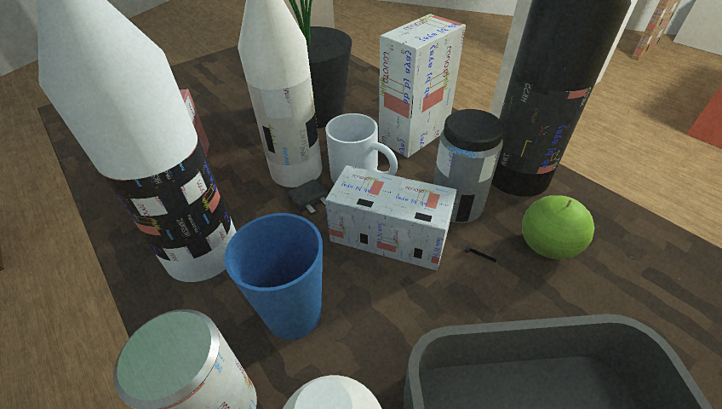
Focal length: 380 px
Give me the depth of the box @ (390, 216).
39.3 cm

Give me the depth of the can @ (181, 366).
23.9 cm

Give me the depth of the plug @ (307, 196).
49.5 cm

